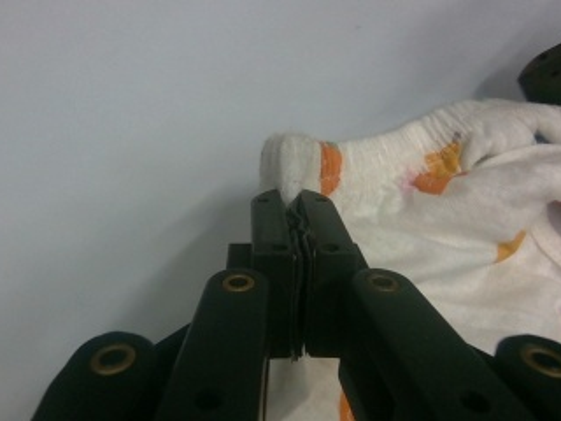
[INFO] the waistband near (x=407, y=146) distance to camera: 15.2 cm
[INFO] distance pixel (x=232, y=62) to the waistband near (x=407, y=146): 9.3 cm
[INFO] farther target (pixel (x=383, y=313), pixel (x=155, y=234)): Pixel (x=155, y=234)
[INFO] pixel (x=197, y=134) distance to camera: 16.3 cm
[INFO] pixel (x=463, y=190) distance from lens: 13.1 cm
